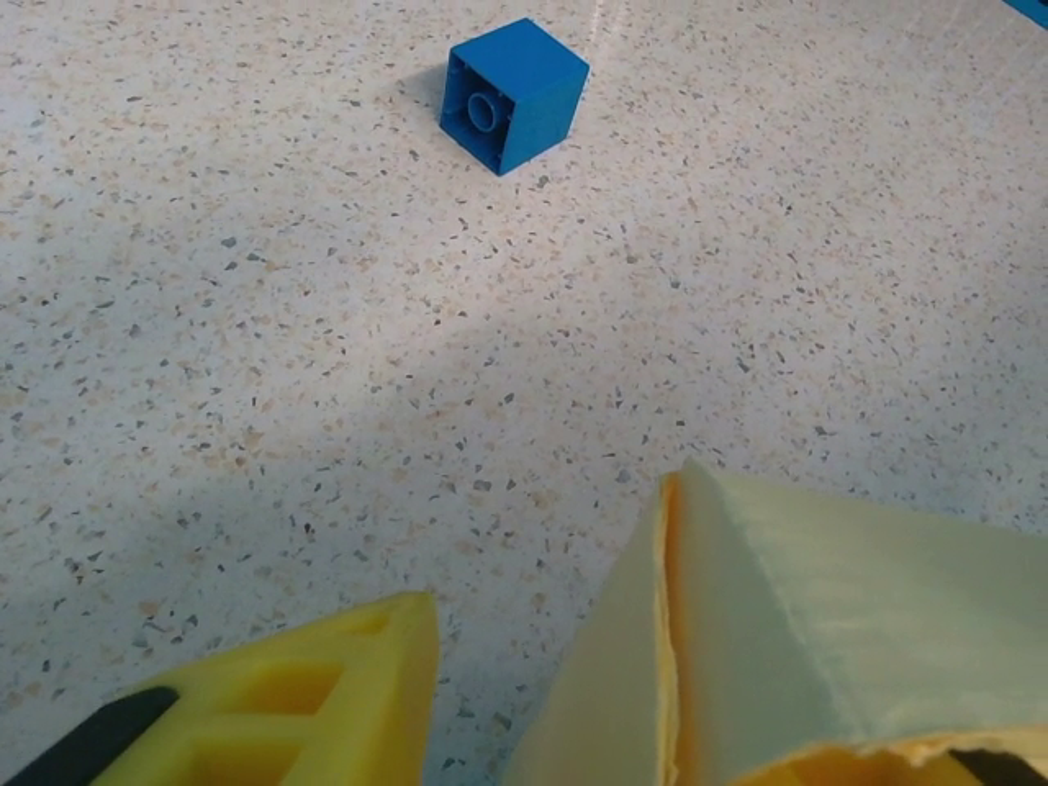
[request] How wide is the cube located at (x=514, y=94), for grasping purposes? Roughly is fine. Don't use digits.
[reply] Five centimetres
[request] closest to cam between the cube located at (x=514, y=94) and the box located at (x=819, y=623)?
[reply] The box
